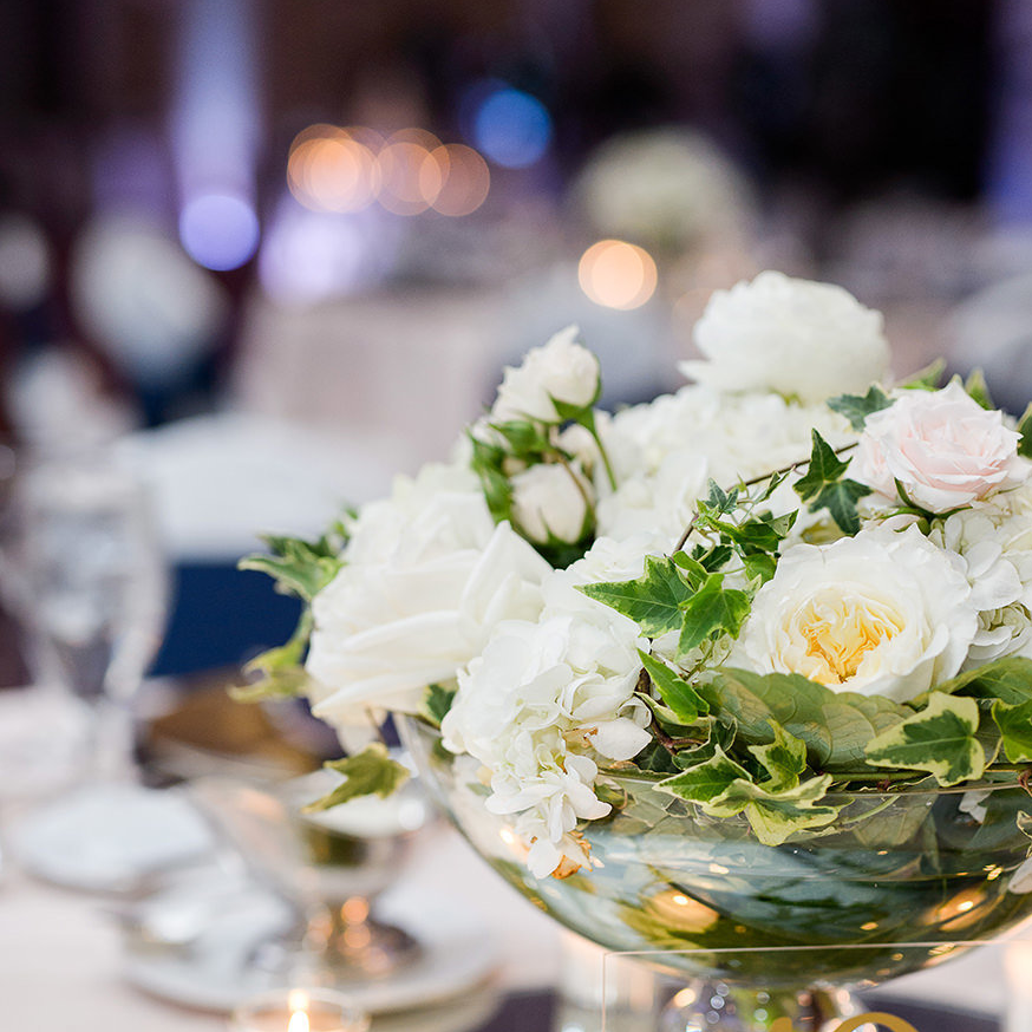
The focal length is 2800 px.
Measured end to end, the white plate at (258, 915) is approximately 0.163 meters.
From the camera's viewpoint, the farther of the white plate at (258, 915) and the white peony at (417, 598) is the white plate.
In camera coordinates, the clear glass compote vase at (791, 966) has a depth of 0.954 meters.
